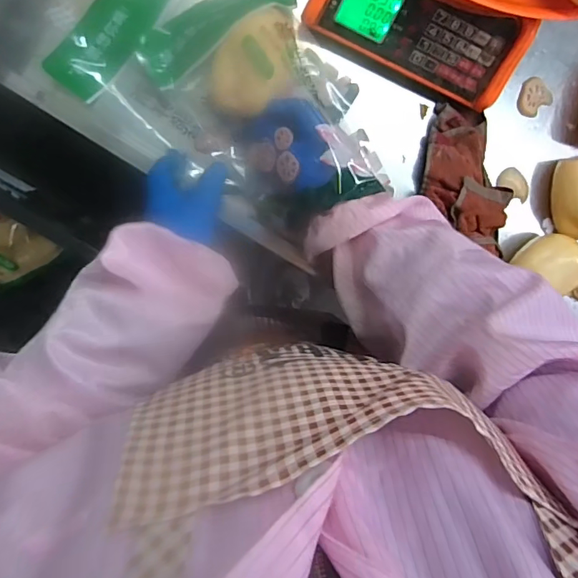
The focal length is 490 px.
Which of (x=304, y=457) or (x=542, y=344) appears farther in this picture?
(x=542, y=344)

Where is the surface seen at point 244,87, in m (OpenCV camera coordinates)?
(-0.045, -0.207, 0.472)

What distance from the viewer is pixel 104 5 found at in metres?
0.495

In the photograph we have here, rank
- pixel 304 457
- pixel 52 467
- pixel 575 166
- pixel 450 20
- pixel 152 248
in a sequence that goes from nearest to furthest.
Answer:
pixel 304 457 < pixel 52 467 < pixel 152 248 < pixel 450 20 < pixel 575 166

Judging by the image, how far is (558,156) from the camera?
23.11 inches

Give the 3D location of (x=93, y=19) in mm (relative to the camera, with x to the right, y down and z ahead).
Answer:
(-214, -294, 494)

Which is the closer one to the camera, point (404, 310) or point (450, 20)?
point (404, 310)

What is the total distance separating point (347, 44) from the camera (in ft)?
1.662

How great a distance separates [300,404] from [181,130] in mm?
364

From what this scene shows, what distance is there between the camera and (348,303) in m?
0.467

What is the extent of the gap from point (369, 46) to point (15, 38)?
542 millimetres

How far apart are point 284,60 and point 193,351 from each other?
0.943 feet

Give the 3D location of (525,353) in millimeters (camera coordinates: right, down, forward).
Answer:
(161, 42, 341)

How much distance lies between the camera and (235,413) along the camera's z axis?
282 millimetres

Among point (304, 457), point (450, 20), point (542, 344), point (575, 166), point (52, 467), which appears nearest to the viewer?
point (304, 457)

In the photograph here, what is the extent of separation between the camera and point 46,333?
1.217 feet

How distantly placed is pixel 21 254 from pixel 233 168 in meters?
0.345

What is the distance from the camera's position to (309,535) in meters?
0.208

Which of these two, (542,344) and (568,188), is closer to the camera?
(542,344)

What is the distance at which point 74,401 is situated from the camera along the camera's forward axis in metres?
0.355

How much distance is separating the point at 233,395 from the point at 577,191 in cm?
47.0

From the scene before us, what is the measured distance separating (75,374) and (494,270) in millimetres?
331

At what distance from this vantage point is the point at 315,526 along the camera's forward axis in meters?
0.210
